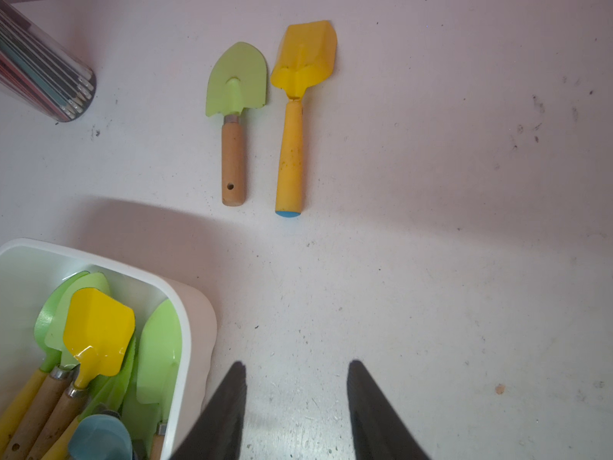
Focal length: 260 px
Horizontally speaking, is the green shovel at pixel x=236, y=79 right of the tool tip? No
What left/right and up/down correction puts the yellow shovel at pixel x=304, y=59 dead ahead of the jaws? Right: 6 millimetres / up: 114 millimetres
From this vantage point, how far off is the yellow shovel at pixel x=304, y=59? 252 millimetres
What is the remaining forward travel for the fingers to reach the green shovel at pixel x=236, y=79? 258 millimetres
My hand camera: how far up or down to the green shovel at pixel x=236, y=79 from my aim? Up: 99 millimetres
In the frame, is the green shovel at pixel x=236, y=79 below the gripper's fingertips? No
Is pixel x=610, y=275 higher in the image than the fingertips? Yes
